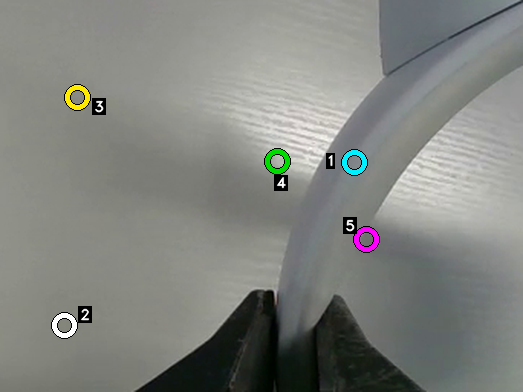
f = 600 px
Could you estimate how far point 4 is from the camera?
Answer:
25.2 cm
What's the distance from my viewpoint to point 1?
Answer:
11.5 cm
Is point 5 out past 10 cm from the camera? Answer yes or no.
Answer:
yes
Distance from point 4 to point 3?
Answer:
8.1 cm
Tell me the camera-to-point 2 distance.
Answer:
22.9 cm
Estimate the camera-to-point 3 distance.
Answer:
23.9 cm
